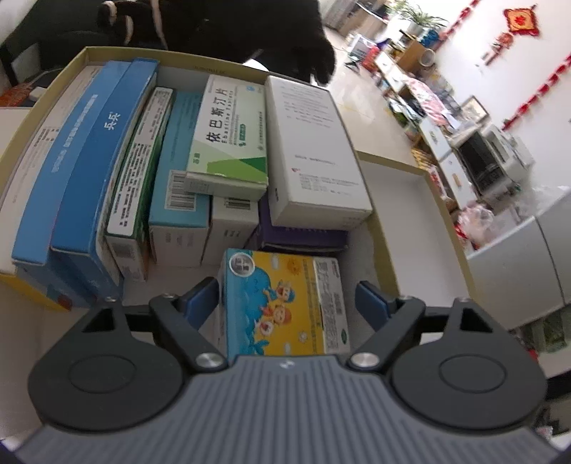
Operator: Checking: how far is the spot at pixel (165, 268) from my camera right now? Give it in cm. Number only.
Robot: 19.6
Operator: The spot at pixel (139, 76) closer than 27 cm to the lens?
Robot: Yes.
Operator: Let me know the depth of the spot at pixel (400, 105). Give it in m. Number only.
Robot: 2.230
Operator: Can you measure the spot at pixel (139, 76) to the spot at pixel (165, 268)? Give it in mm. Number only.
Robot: 151
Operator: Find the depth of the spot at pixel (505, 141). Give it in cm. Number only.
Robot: 120.3
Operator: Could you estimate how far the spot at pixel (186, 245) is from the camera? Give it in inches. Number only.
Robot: 6.5
